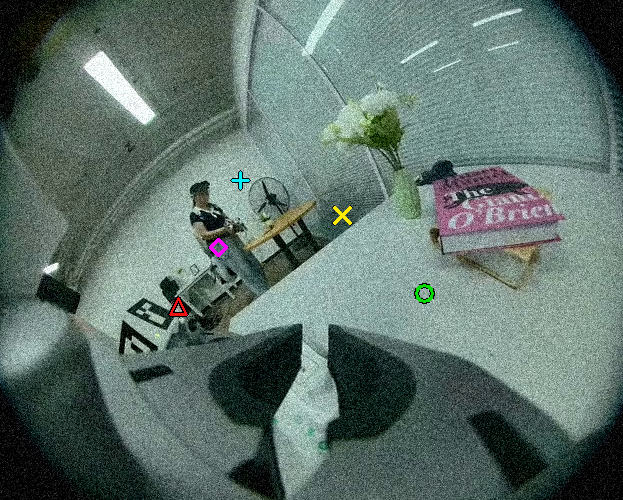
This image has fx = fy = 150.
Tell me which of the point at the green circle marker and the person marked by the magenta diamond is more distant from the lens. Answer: The person marked by the magenta diamond.
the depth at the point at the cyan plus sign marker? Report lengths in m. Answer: Approximately 2.6 m.
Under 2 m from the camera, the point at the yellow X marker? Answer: Yes.
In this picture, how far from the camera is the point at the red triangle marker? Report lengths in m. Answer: Approximately 2.3 m.
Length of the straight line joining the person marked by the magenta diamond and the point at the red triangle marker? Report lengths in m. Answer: Approximately 2.1 m.
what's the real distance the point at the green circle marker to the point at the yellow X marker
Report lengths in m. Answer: Approximately 1.5 m.
